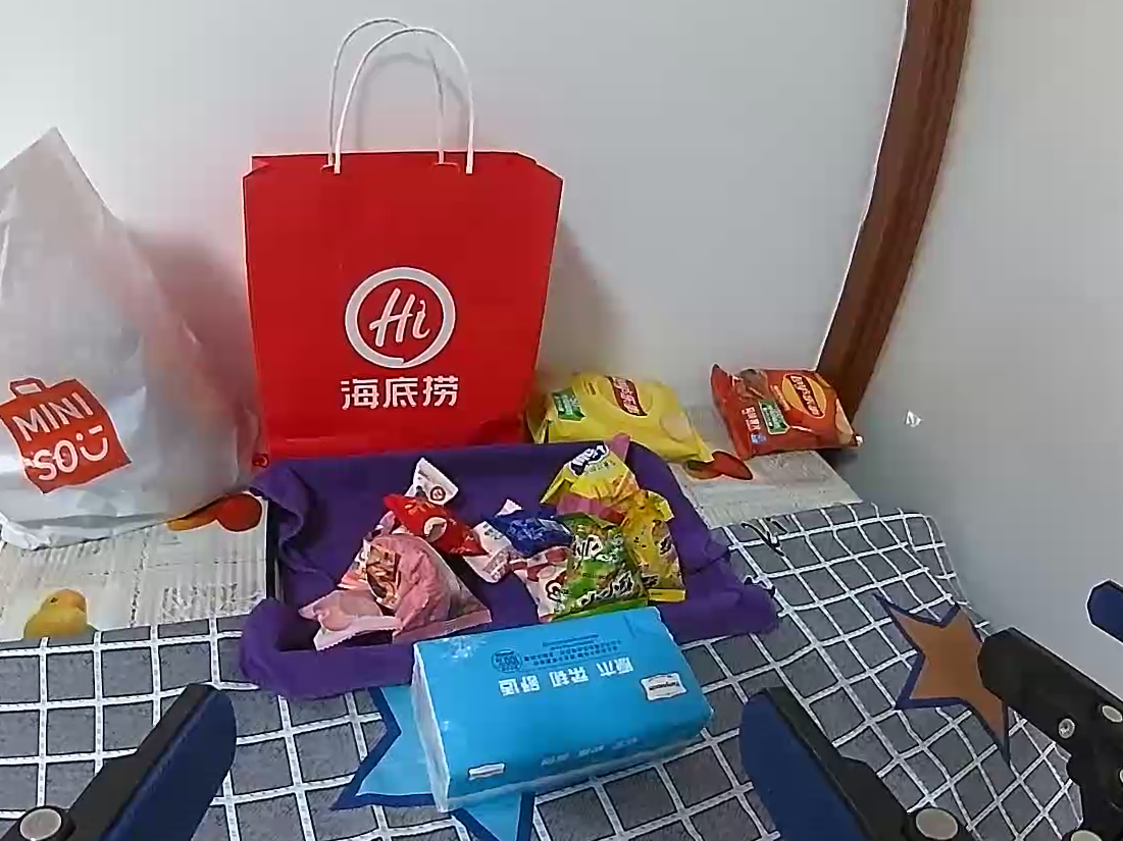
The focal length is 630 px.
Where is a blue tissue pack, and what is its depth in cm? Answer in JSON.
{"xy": [561, 704], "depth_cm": 32.3}
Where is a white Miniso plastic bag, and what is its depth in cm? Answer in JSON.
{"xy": [51, 358], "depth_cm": 33.7}
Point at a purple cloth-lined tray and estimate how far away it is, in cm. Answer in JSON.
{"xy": [316, 511], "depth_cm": 49.9}
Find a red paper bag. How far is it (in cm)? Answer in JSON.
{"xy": [398, 297], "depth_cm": 44.6}
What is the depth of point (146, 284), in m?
0.385
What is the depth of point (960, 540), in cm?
58.8
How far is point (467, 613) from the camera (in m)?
0.418
